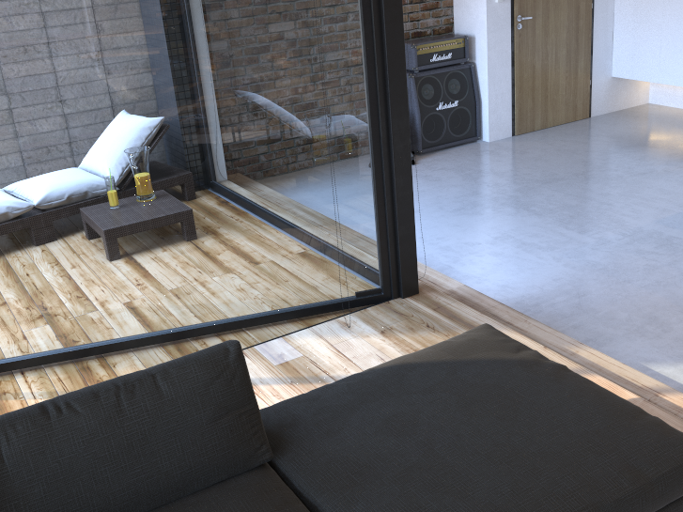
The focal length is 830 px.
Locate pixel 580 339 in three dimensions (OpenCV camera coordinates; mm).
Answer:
(1149, 403, 3954)

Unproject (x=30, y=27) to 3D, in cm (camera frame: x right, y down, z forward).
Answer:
(-122, -89, 335)

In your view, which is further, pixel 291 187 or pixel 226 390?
pixel 291 187

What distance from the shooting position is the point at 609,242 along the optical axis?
505 cm

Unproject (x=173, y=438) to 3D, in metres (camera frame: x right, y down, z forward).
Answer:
(-0.43, 0.47, 2.17)

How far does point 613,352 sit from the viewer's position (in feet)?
12.5

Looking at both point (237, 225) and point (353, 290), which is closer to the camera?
point (237, 225)

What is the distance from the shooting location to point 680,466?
85.3 inches

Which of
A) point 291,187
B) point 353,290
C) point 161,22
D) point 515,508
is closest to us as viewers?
point 515,508

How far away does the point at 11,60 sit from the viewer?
337 cm

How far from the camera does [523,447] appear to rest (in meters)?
2.24

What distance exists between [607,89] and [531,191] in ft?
8.43

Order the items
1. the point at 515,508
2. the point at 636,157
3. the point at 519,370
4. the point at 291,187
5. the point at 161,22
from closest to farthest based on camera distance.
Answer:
the point at 515,508 < the point at 519,370 < the point at 161,22 < the point at 291,187 < the point at 636,157

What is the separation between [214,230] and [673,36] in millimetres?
5304

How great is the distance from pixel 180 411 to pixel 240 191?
1729 mm

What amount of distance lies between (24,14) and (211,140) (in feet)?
2.84

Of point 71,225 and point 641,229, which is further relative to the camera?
point 641,229

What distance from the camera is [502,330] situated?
12.1 ft

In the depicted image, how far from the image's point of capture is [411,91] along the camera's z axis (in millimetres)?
7109

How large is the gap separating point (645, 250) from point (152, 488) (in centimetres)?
364

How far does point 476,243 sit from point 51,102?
2747 mm

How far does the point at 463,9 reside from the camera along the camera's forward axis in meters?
7.34

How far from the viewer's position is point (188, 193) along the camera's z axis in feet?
12.2
